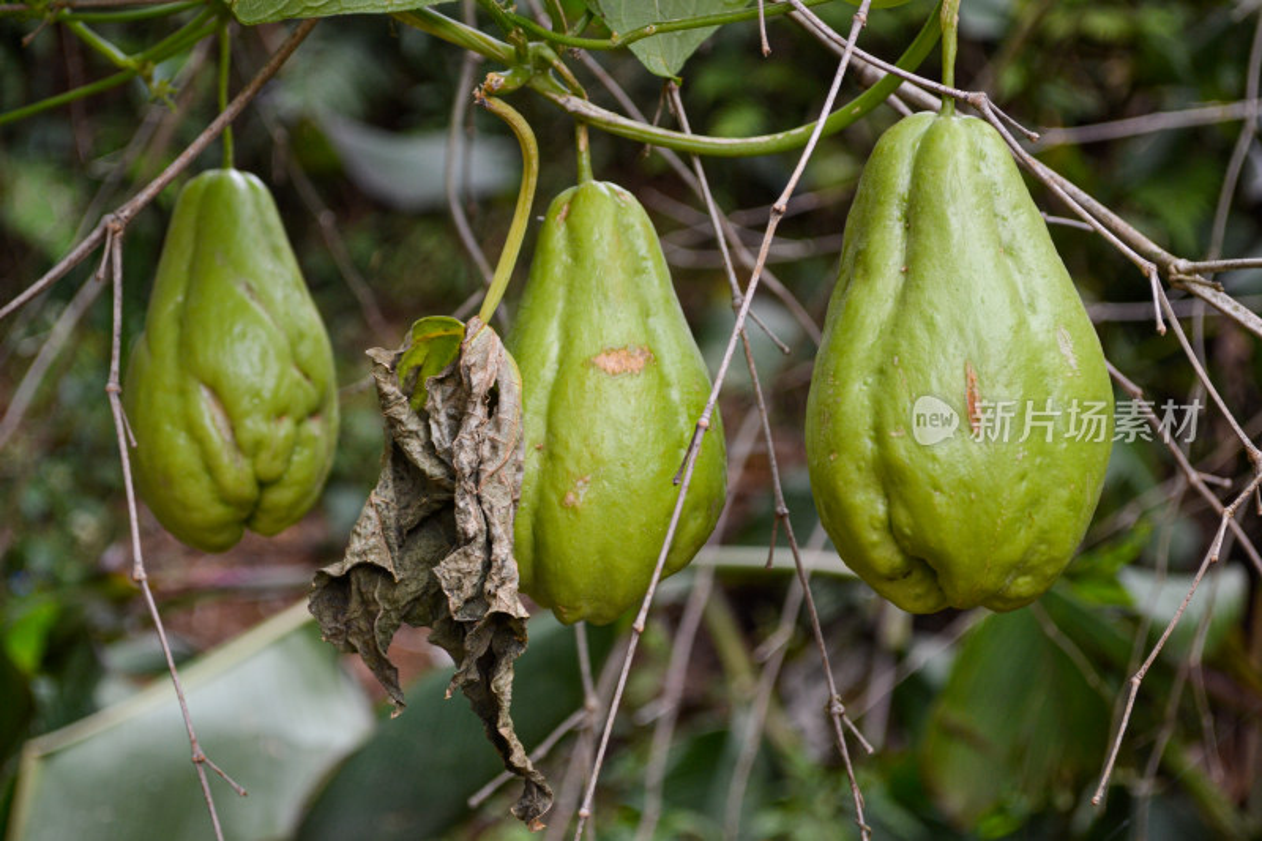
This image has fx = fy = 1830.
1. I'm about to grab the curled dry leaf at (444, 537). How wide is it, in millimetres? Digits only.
57
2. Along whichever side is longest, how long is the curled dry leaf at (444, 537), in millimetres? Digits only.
143
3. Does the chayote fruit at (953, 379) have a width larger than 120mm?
No
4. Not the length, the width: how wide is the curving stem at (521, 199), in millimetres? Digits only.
5
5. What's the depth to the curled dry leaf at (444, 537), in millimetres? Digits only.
537
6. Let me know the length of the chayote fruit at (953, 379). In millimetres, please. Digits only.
135
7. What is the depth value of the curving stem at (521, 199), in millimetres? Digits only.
548
